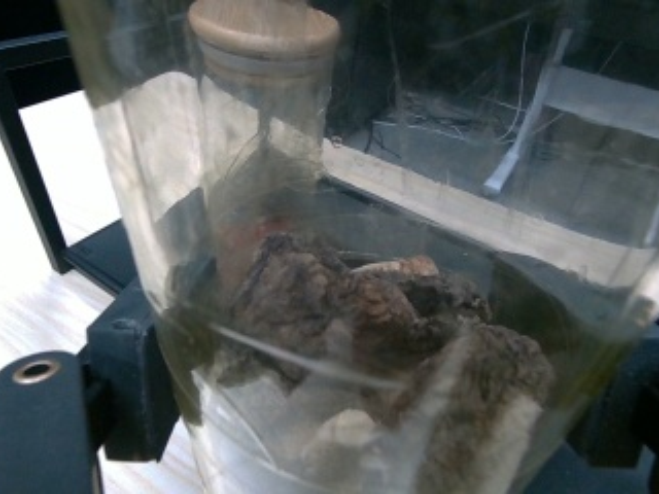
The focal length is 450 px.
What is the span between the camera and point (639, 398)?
0.07 meters

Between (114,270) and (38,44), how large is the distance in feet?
0.42

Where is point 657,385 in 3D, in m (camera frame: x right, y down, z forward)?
(0.051, 0.022, 0.071)

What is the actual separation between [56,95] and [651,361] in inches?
22.17

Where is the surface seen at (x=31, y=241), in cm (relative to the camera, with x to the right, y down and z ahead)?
(-20.4, -0.4, 29.7)

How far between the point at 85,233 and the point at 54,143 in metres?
0.14

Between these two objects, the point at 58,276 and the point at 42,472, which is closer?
the point at 42,472

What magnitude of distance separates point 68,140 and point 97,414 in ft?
1.35

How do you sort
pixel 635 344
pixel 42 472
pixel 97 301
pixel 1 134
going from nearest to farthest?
pixel 42 472
pixel 635 344
pixel 1 134
pixel 97 301

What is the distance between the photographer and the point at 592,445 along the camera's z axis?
2.91 inches

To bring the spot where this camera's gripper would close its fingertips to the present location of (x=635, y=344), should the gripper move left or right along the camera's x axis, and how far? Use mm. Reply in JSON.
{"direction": "right", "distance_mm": 43}

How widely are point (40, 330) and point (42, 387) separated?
0.23 m

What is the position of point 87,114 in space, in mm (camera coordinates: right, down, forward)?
(-248, -136, 445)

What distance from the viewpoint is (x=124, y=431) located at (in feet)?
0.23

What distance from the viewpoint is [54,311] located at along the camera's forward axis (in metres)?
0.26

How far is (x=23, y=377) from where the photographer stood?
0.06m

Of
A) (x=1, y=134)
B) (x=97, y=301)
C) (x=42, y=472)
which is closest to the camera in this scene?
(x=42, y=472)

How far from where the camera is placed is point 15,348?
0.771 ft

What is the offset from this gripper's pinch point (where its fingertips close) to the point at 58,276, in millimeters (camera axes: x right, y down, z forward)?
(-176, 13, 164)

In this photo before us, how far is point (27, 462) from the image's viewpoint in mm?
48

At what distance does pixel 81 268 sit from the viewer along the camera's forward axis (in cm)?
26.8

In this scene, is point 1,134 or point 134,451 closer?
point 134,451

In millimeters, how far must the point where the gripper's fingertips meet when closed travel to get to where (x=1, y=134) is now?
212

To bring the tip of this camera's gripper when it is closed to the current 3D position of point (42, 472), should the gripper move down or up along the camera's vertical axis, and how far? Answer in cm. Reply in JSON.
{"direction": "down", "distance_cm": 1.8}

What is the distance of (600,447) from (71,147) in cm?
43.9

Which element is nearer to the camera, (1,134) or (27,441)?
(27,441)

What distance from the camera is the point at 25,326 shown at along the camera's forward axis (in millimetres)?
246
